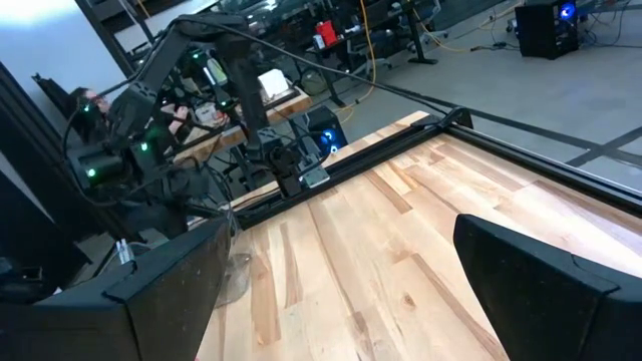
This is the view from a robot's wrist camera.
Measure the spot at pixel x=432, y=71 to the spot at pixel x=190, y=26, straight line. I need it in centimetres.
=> 437.6
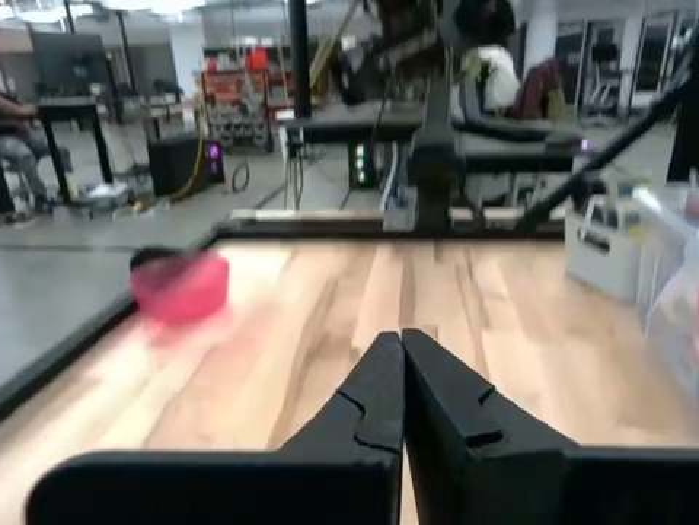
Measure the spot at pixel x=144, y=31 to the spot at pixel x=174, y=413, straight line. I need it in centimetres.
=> 498.0
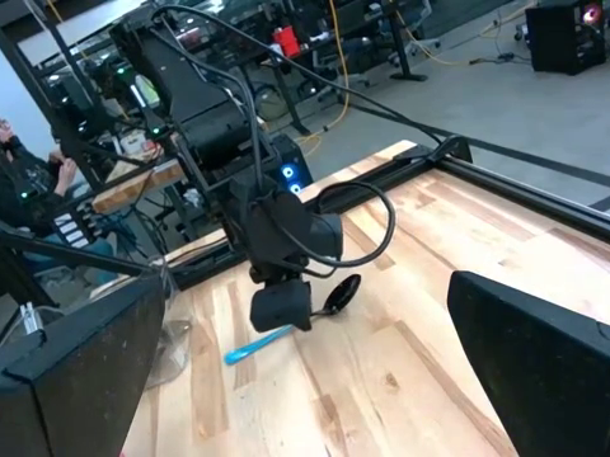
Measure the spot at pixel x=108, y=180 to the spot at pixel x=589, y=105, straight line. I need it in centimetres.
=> 297.6
